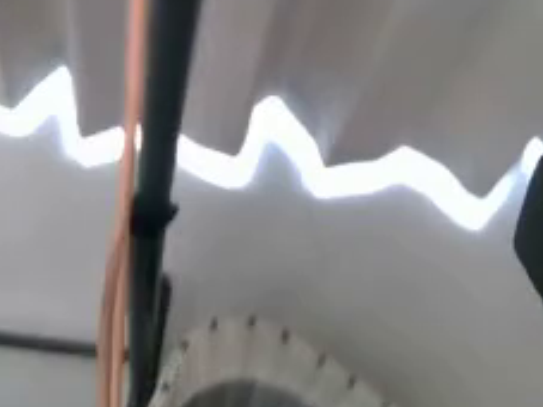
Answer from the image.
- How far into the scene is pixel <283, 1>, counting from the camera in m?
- roughly 0.953 meters
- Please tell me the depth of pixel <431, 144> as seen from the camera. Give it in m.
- roughly 1.251 meters
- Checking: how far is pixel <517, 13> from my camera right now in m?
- roughly 0.961 meters
